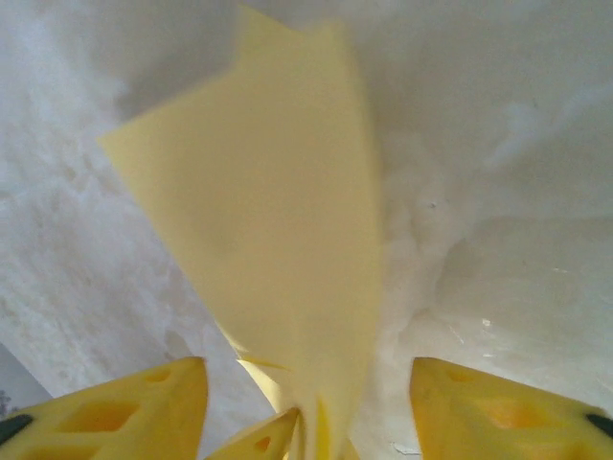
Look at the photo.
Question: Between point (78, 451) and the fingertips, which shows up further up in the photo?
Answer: the fingertips

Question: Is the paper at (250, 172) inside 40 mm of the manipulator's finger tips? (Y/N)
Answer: N

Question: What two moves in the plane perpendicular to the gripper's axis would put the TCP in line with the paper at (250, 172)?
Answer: left: 17 mm and up: 41 mm

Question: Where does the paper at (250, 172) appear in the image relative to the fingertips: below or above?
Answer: above

